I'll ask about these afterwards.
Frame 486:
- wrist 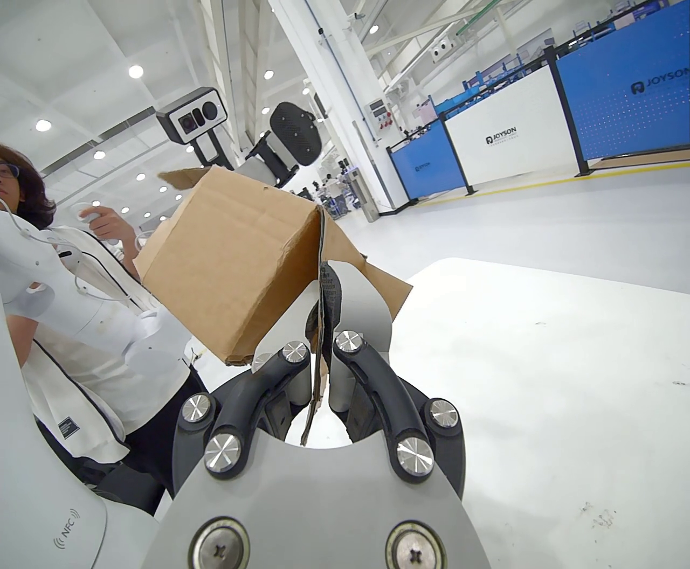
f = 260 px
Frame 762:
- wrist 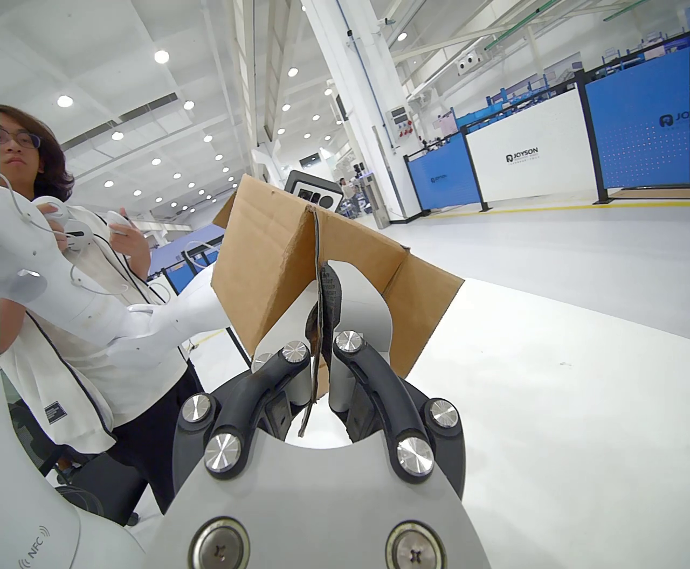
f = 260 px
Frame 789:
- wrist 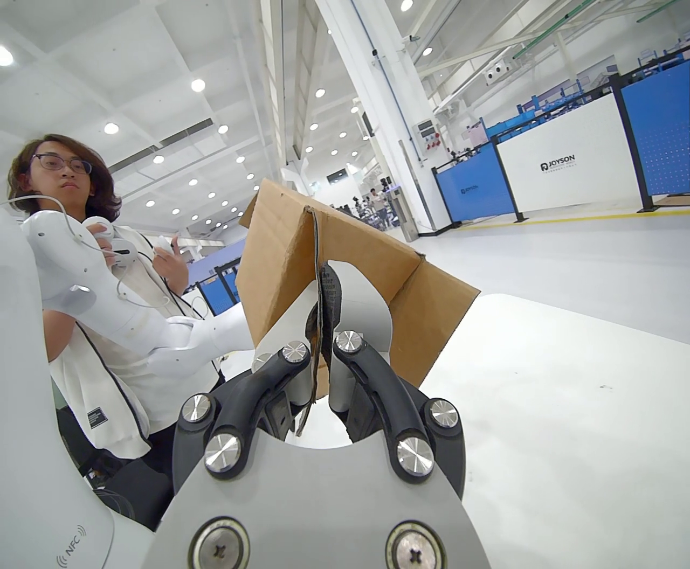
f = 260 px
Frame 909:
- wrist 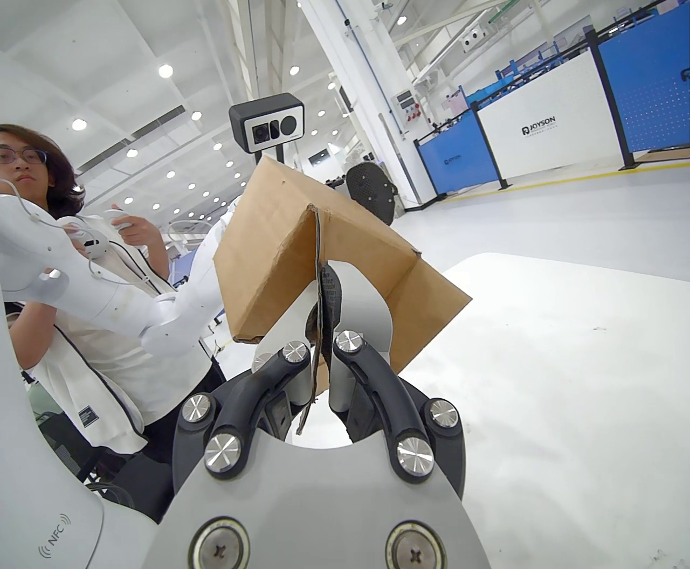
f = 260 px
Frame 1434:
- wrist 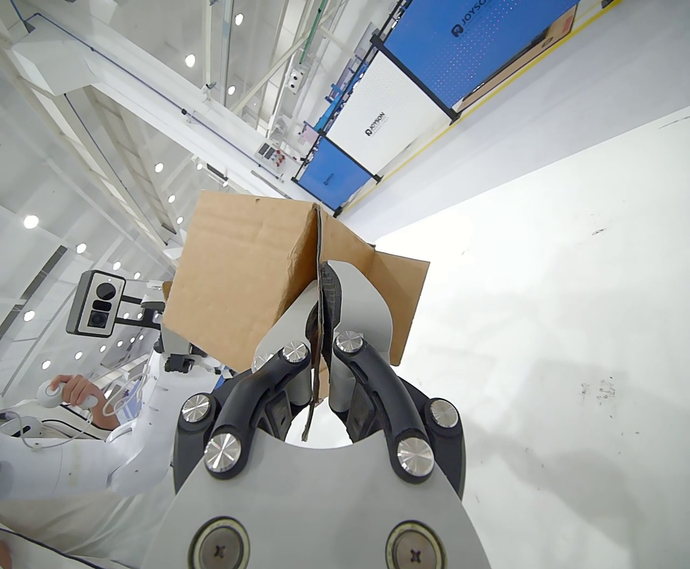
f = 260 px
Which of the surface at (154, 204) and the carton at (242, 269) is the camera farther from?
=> Looks like the surface at (154, 204).
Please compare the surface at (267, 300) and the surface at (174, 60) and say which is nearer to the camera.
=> Closer: the surface at (267, 300)
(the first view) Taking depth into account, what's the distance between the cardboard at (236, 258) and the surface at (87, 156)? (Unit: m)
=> Straight line: 5.99 m.
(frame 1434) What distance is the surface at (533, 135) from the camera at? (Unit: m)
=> It's about 1.43 m away.
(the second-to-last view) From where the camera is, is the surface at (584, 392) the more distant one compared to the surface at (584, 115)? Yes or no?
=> no
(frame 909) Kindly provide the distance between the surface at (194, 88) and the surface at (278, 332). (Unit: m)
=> Best guess: 5.55 m.
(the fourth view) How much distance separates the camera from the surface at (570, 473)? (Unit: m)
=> I'd estimate 0.22 m.
